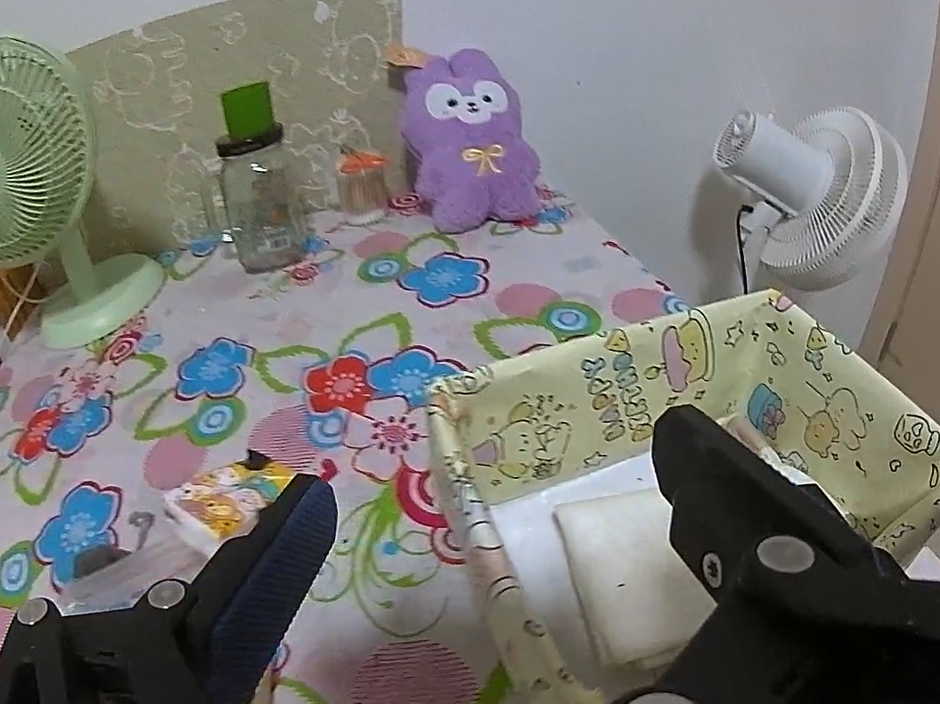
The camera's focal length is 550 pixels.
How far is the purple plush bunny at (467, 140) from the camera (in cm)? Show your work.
True size ≈ 11.6 cm
Edges: (416, 154), (521, 127)
Size in pixels = √((521 − 416)² + (154 − 127)²) = 108 px
Distance = focal length × true size / size in pixels = 550 × 11.6 / 108 = 59.1 cm
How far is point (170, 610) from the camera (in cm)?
6.1
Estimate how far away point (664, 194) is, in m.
0.829
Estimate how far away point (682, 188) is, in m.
0.836
